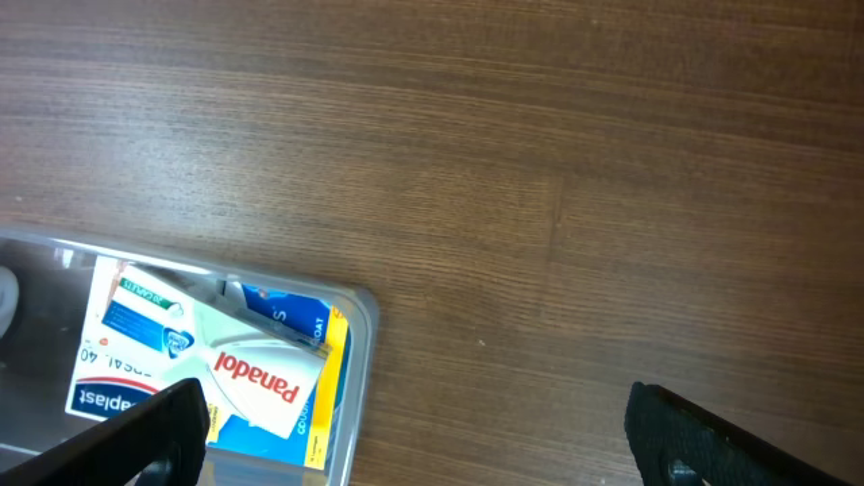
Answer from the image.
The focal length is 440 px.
Operator: Please estimate the fingertips' distance from the container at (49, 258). Reply in plain English.
Robot: Distance from the fingertips to the container: 351 mm.
